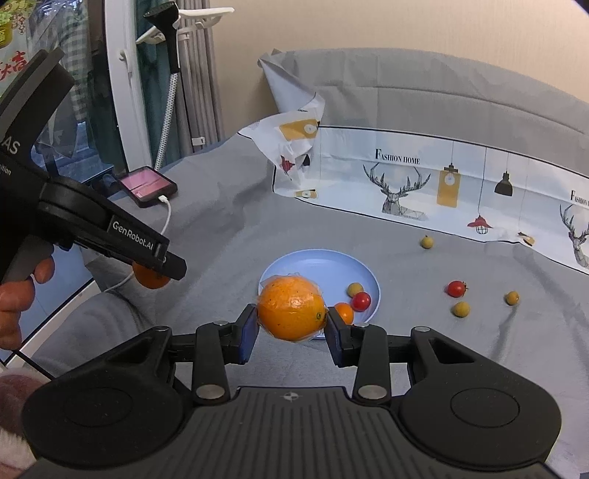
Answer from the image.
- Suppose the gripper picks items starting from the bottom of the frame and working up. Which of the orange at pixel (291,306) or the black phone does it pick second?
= the black phone
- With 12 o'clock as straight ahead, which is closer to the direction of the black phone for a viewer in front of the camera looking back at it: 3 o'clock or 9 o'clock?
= 3 o'clock
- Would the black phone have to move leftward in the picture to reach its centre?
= no
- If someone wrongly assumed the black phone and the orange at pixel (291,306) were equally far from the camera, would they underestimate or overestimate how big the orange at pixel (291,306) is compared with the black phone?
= overestimate
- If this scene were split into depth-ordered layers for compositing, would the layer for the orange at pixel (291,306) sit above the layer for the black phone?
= yes
